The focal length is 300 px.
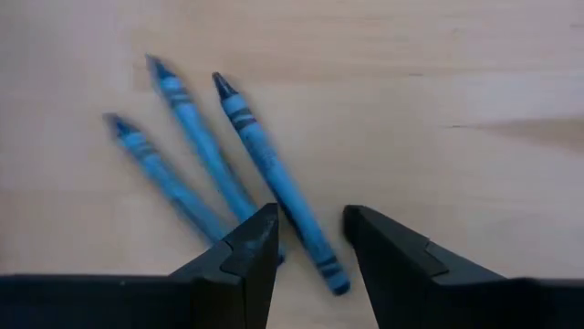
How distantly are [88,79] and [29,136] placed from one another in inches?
1.87

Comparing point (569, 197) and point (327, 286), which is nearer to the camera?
point (569, 197)

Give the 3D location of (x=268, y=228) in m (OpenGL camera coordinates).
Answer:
(-0.007, -0.017, -0.081)

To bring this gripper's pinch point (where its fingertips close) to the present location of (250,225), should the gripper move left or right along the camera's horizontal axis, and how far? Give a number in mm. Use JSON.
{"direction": "left", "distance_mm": 22}

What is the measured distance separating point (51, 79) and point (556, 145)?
19.9 cm

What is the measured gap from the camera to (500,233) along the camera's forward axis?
0.326ft

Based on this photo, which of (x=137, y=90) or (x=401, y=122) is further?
(x=137, y=90)

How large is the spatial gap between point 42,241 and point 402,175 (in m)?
0.18

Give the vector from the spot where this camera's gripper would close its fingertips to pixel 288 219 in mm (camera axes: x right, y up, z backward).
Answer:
(-12, -1, -3)

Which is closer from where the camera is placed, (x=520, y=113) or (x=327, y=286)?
(x=520, y=113)

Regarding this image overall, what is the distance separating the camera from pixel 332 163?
0.357 ft

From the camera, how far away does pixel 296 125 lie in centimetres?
11.0

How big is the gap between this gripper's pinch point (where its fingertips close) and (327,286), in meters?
0.03

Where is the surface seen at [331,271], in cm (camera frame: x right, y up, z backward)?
(1.4, -3.9, -10.9)

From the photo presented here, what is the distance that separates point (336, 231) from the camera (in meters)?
0.11

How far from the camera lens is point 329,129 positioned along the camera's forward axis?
0.11 meters

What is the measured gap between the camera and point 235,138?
117 mm

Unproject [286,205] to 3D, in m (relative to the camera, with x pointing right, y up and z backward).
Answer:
(-0.003, -0.014, -0.109)

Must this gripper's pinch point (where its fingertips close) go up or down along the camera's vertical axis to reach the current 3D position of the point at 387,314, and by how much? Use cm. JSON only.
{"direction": "down", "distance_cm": 2.0}

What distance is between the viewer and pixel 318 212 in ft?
0.37

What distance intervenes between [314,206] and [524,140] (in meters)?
0.07

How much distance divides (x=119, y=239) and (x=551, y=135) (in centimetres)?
17.6

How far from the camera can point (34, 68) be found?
13.4cm

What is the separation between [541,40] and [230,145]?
4.24 inches

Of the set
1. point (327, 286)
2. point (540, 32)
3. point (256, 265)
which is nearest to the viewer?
point (256, 265)

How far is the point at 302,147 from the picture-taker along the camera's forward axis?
0.11 metres

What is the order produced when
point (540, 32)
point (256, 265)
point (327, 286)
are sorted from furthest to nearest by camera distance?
point (327, 286) > point (540, 32) > point (256, 265)
